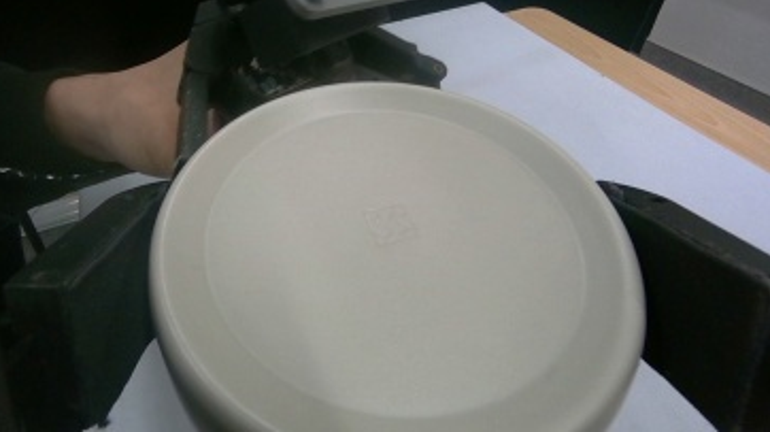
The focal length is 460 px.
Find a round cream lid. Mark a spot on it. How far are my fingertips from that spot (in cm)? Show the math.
Where the fingertips would meet: at (374, 203), depth ~ 11.2 cm
Round cream lid: at (398, 262), depth ~ 7.3 cm
Ahead = object depth - fingertip depth = 7.3 - 11.2 = -3.9 cm
Right of the fingertips ~ 0.1 cm
Down from the fingertips ~ 0.7 cm
Distance = sqrt(ahead**2 + right**2 + down**2) = sqrt((-3.9)**2 + 0.1**2 + 0.7**2) = 4.0 cm
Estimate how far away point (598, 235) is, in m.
0.076
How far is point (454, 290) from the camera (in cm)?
7.0
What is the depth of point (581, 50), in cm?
54.1
